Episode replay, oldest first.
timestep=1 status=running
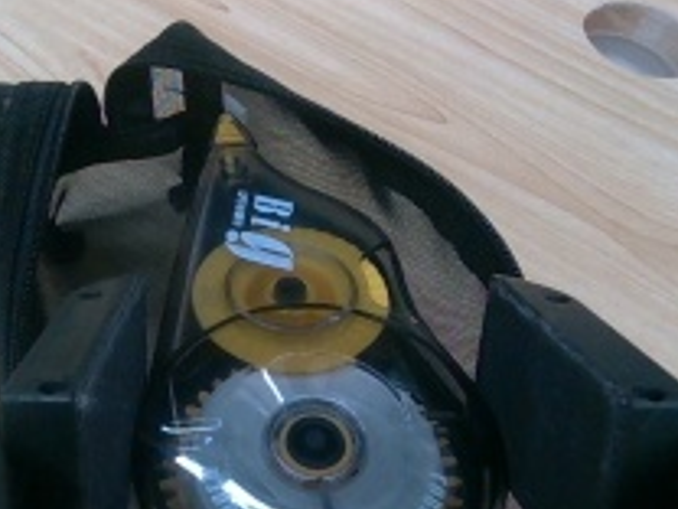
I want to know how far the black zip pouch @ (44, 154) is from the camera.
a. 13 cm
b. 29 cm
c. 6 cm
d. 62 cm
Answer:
a
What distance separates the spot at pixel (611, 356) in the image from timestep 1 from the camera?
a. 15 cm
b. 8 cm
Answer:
b
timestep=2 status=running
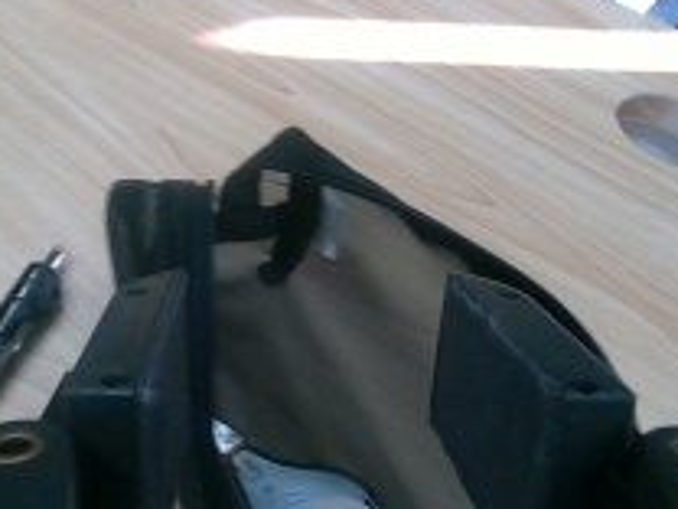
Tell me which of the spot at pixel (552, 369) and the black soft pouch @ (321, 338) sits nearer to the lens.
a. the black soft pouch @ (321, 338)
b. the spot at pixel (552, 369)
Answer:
b
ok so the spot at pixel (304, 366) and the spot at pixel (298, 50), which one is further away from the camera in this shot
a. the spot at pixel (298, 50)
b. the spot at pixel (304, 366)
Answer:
a
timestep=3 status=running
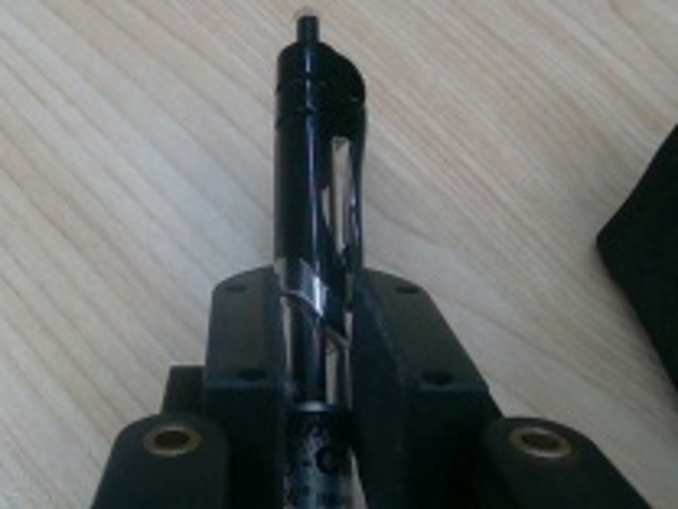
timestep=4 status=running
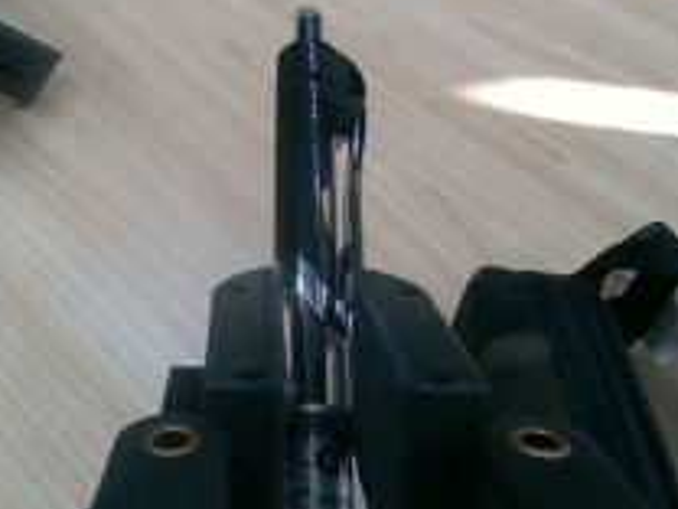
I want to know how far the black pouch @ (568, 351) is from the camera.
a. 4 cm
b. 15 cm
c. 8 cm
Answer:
b
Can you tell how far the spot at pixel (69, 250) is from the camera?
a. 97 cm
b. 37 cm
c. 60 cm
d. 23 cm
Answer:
d
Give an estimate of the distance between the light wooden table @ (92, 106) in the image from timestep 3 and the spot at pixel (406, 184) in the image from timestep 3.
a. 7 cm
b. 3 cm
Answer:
a
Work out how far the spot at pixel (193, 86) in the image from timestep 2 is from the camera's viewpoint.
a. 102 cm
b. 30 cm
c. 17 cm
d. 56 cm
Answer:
b
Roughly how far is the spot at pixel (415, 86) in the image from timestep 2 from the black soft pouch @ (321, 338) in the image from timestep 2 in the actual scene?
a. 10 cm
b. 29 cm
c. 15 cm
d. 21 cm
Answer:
c
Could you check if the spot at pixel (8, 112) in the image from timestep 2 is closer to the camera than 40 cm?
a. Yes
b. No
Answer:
a
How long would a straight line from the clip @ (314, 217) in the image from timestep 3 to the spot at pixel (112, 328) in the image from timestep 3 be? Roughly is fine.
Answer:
5 cm
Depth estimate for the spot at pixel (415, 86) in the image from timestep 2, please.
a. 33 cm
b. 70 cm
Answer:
a
